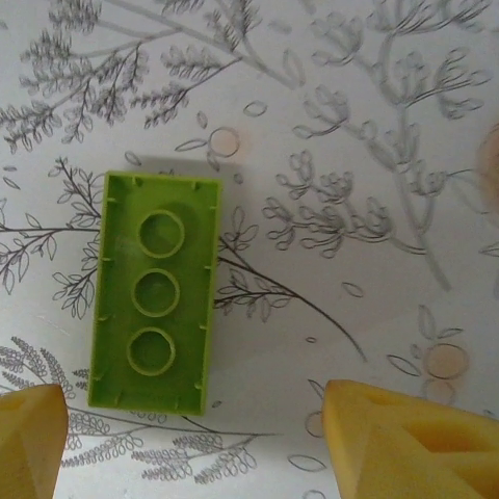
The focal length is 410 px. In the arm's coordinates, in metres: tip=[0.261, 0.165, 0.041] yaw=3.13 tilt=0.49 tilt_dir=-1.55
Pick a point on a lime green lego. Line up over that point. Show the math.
Lime green lego: at (155, 291)
Going straight down, the gripper lands at: (195, 383)
Error right in the picture ≈ -0.010 m
Error up in the picture ≈ 0.025 m
Picture right, in the arm's axes = (cos(yaw), sin(yaw)) = (cos(3.13), sin(3.13)) = (-1.000, 0.012)
Picture up, in the arm's axes = (-sin(yaw), cos(yaw)) = (-0.012, -1.000)
Move = error right × picture right + error up × picture up = -0.010 × (-1.000, 0.012) + 0.025 × (-0.012, -1.000) = (0.010, -0.025) m
Target = tip + move = (0.261, 0.165) + (0.010, -0.025) = (0.271, 0.140) m
Length of the move = √(0.010² + (-0.025)²) = 0.027 m
Lined up before the move (within 0.02 m)? 0.027 ≥ 0.02, so no
